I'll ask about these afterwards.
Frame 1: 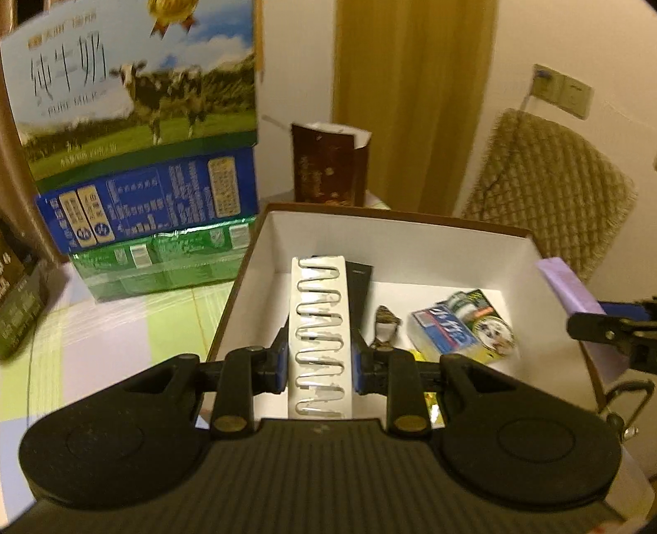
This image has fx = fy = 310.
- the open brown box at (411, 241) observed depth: 363 mm
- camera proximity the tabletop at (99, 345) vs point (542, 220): the tabletop at (99, 345)
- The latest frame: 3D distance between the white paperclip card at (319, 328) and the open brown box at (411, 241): 259 mm
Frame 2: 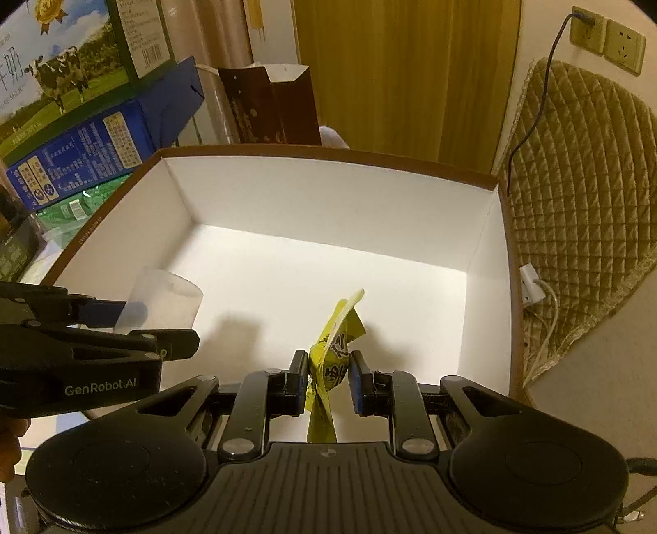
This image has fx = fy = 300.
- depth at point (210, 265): 323 mm
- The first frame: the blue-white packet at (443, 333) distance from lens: 312 mm
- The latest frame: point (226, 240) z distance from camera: 343 mm
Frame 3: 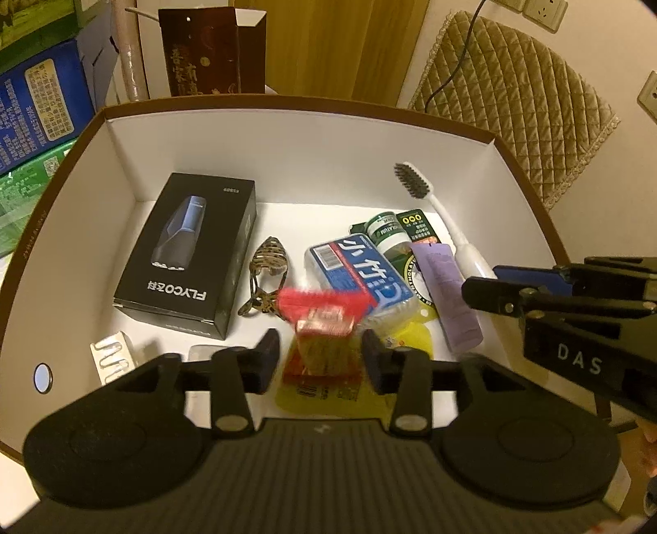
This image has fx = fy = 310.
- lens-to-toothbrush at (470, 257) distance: 163 mm
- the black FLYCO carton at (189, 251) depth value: 200 mm
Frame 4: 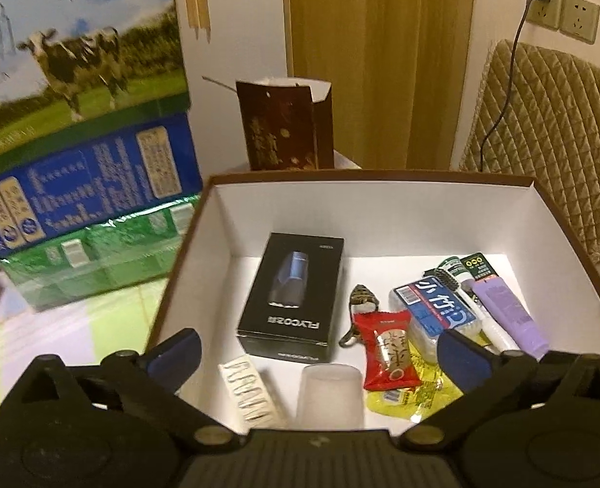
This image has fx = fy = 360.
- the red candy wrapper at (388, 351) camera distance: 276 mm
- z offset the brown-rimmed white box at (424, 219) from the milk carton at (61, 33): 161 mm
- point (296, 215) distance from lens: 370 mm
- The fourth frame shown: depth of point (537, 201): 311 mm
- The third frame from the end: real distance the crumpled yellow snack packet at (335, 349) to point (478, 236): 184 mm
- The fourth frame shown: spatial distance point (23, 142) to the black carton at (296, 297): 293 mm
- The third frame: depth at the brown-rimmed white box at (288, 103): 201 mm
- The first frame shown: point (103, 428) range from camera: 47 mm
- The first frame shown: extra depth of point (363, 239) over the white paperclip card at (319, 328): 233 mm
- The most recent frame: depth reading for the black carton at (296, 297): 317 mm
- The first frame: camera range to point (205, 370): 93 mm
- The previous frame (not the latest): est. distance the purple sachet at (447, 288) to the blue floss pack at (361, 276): 93 mm
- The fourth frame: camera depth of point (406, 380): 276 mm
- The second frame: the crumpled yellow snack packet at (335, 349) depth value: 129 mm
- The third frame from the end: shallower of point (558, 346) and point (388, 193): point (388, 193)
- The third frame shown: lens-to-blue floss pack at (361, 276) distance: 213 mm
